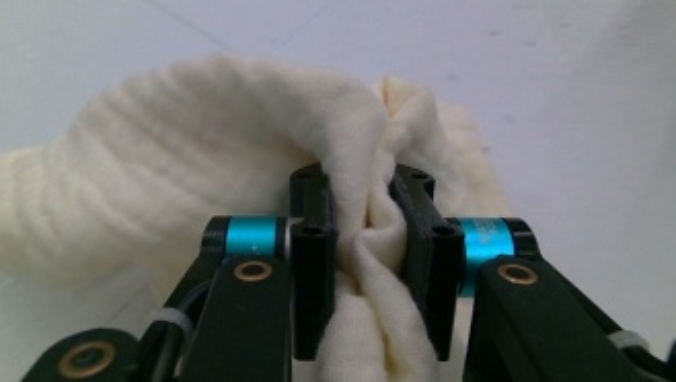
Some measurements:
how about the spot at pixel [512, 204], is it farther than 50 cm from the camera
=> no
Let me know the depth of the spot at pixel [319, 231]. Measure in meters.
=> Roughly 0.081 m.
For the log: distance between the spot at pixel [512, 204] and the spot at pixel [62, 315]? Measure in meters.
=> About 0.173 m, straight-line.
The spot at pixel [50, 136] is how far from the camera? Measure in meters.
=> Somewhere near 0.177 m.
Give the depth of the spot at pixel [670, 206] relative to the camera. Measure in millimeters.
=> Depth: 194 mm.
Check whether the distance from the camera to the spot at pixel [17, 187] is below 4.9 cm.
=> no
